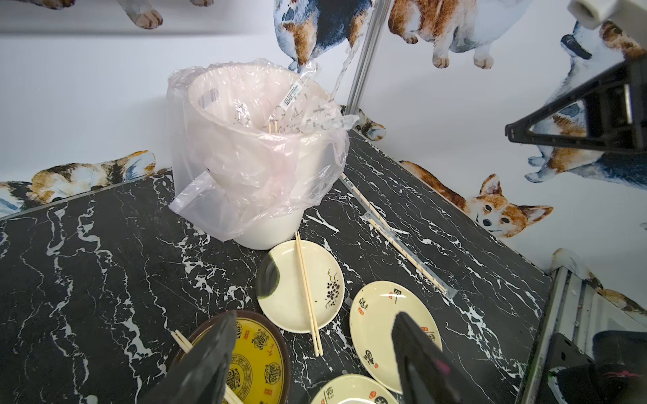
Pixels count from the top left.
Question: I'm trying to aim at the yellow plate seen at (259, 366) — tell me the sideways and up/down shift. Report lengths in cm.
Answer: Adjust 7.6 cm to the left and 24.0 cm down.

Question: left or right for the stick seen at (419, 267)
Answer: It's right for the stick seen at (419, 267).

Question: Is the fingertip distance to the cream plate seen at (382, 298) shorter than 48 cm?
Answer: Yes

Question: How far forward along the approach axis does the stick seen at (419, 267) sit relative to the gripper's fingertips? Report lengths in cm.
Answer: Close to 28.9 cm.

Question: how far forward must the claw go to be level with the yellow plate seen at (259, 366)
Report lengths in cm.
Answer: Estimated 11.3 cm.

